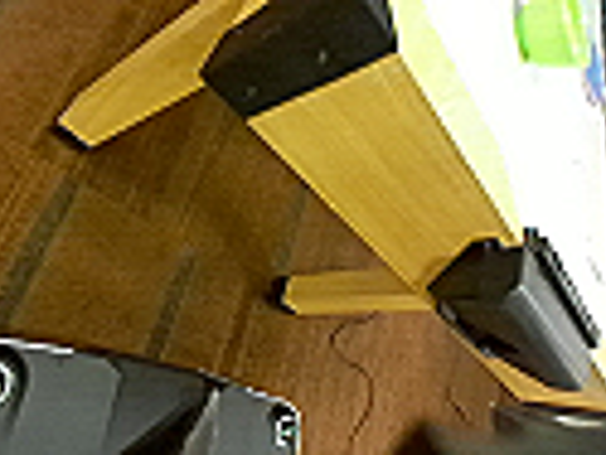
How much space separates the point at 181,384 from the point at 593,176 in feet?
2.64

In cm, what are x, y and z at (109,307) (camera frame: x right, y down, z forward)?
(-41.0, 16.9, 90.8)

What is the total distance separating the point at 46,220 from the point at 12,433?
43.7cm

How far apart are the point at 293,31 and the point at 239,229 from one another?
3.089 feet

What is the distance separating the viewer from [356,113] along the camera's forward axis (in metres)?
0.32

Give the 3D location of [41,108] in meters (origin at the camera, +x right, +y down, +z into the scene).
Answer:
(-0.520, -0.236, 0.848)

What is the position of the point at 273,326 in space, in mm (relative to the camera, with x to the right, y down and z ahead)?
(-84, 283, 1247)

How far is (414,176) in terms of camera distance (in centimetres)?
35.4

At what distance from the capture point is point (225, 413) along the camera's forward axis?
76.6cm

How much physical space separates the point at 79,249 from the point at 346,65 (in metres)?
0.78

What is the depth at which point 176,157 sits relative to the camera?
1.07m

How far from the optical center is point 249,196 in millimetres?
1225

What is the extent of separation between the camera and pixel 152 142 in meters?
1.02

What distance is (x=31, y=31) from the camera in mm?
850

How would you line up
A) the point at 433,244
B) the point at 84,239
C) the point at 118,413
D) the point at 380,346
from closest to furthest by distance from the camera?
the point at 433,244, the point at 118,413, the point at 84,239, the point at 380,346

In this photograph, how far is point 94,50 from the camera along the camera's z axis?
3.086ft

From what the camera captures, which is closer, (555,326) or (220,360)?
(555,326)

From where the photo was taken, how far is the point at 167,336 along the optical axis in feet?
3.28

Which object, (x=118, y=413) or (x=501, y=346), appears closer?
(x=501, y=346)

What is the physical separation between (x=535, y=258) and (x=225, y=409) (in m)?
0.58

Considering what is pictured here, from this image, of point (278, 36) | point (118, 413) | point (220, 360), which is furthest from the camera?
point (220, 360)

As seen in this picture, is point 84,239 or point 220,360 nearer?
point 84,239

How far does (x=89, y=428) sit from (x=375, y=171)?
523 mm
